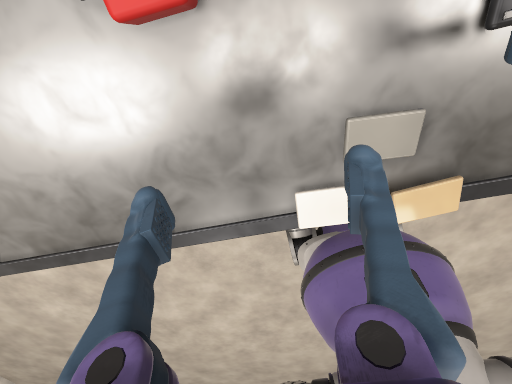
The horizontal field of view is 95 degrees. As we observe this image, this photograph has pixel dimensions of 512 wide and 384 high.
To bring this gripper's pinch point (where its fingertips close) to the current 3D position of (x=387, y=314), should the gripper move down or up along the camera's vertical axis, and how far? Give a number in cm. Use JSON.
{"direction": "down", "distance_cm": 3.1}

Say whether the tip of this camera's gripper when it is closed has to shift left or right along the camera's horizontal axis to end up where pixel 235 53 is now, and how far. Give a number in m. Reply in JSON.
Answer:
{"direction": "left", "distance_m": 0.022}

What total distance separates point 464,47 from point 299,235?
31.00 inches

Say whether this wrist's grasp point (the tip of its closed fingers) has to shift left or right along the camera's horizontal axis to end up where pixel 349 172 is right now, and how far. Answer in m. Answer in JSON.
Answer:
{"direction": "right", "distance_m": 0.045}

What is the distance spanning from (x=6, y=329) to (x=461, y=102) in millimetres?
3639

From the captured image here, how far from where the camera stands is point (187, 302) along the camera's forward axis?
2.017m

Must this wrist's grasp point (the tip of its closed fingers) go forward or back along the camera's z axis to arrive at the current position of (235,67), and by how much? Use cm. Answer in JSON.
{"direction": "forward", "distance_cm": 14.5}

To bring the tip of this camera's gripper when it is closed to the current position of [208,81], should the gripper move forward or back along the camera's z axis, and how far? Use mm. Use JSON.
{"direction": "forward", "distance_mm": 153}

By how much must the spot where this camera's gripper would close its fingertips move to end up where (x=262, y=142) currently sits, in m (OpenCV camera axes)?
(0.011, -0.067, 0.196)

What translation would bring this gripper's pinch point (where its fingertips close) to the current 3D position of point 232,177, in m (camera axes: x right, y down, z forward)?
(-0.034, -0.020, 0.228)

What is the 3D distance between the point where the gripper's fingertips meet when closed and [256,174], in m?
0.226

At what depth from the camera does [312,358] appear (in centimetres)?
258.9

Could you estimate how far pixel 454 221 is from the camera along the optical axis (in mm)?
1509

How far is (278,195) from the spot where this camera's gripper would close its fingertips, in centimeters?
24.9

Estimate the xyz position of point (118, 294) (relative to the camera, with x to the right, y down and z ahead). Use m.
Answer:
(-0.046, 0.035, 0.079)

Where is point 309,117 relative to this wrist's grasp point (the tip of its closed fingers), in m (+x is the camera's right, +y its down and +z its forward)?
(0.073, -0.096, 0.177)

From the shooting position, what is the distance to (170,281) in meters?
1.861

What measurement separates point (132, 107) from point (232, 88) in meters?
0.134

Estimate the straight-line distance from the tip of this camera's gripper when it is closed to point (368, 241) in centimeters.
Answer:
7.4

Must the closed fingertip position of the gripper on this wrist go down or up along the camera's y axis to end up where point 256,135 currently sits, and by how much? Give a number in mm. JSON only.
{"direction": "up", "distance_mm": 76}
